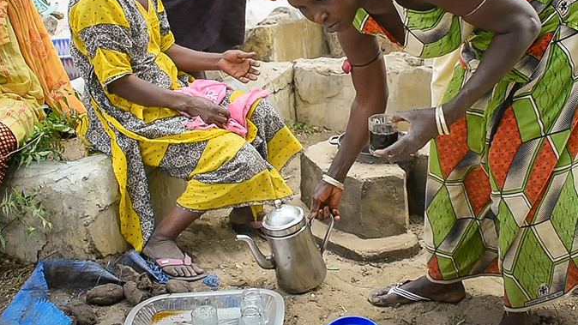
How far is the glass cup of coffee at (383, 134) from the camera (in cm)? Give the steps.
Endpoints: (382, 113), (382, 149)
Real size ≈ 11.0 cm
Size in pixels = 149 - 113 = 36 px
Focal length ≈ 670 px
Depth = focal length · real size / size in pixels = 670 · 11.0 / 36 = 204.7 cm
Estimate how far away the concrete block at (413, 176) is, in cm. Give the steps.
Endpoints: (427, 144), (422, 216)
Real size ≈ 38.5 cm
Size in pixels = √((427 - 422)² + (216 - 144)²) = 72 px
Depth = focal length · real size / size in pixels = 670 · 38.5 / 72 = 358.3 cm
